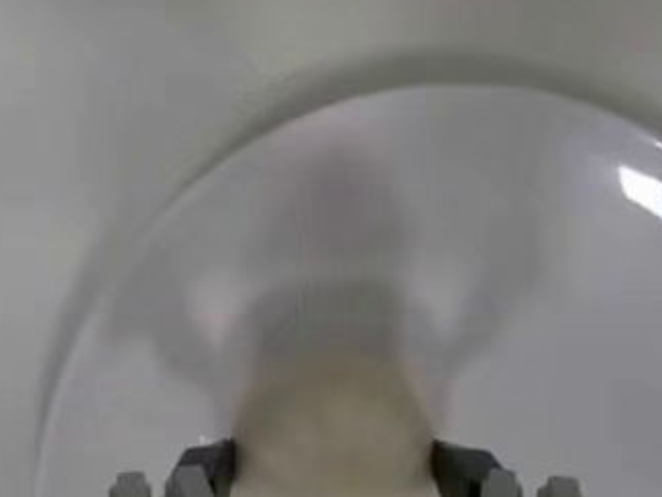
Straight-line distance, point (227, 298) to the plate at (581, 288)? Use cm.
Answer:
14 centimetres
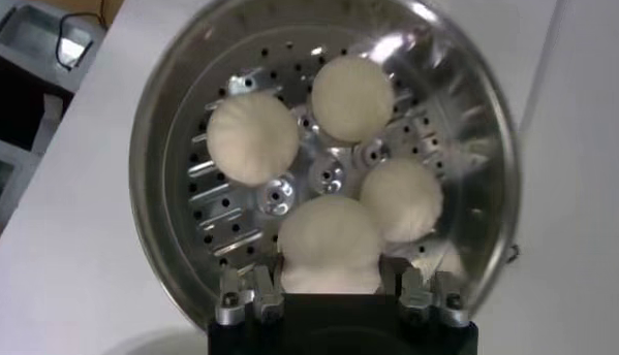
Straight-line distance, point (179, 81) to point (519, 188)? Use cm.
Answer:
28 centimetres
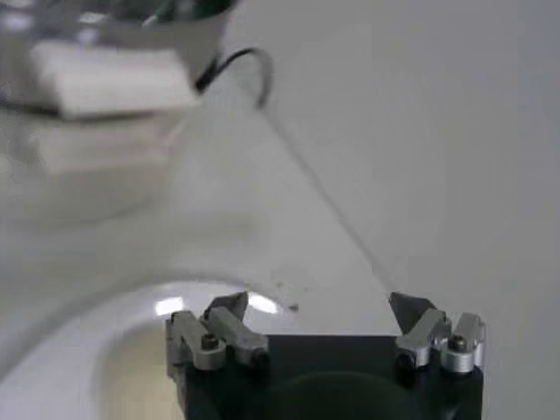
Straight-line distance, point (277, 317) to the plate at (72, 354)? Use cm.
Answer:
17 centimetres
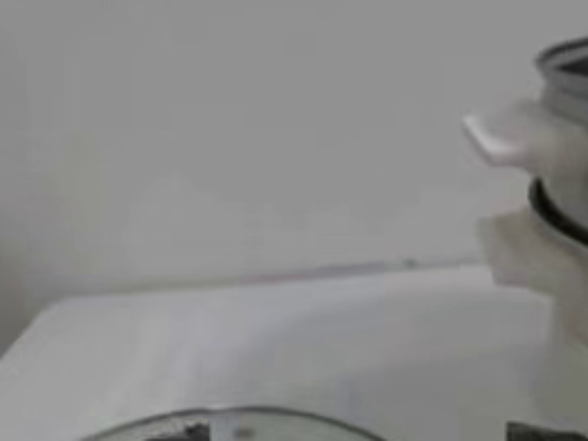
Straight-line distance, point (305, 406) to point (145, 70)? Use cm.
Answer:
34 centimetres
